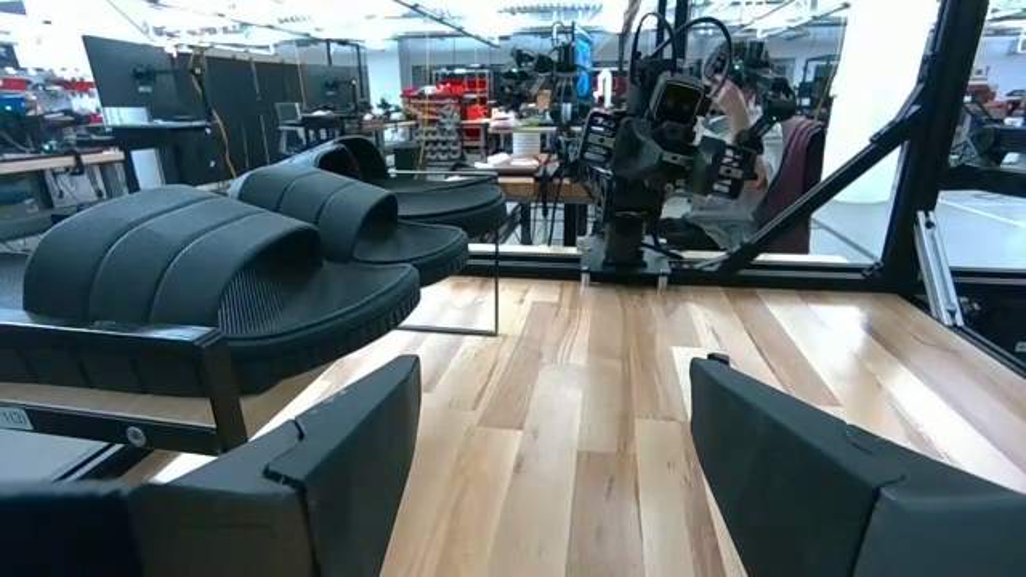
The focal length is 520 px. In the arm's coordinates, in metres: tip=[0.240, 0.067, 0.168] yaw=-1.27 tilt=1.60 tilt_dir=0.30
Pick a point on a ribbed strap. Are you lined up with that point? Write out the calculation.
Ribbed strap: at (318, 197)
Where the gripper would land if lowered vertically: below the picture
Offset right in the picture ≈ -0.121 m
Offset up in the picture ≈ 0.195 m
Picture right, in the arm's axes = (cos(yaw), sin(yaw)) = (cos(-1.27), sin(-1.27)) = (0.296, -0.955)
Picture up, in the arm's axes = (-sin(yaw), cos(yaw)) = (0.955, 0.296)
Move = offset right × picture right + offset up × picture up = -0.121 × (0.296, -0.955) + 0.195 × (0.955, 0.296) = (0.150, 0.173) m
Goal = tip + move = (0.240, 0.067) + (0.150, 0.173) = (0.390, 0.240) m
Length of the move = √(0.150² + 0.173²) = 0.229 m
Lined up (within 0.02 m)? 0.229 ≥ 0.02, so no
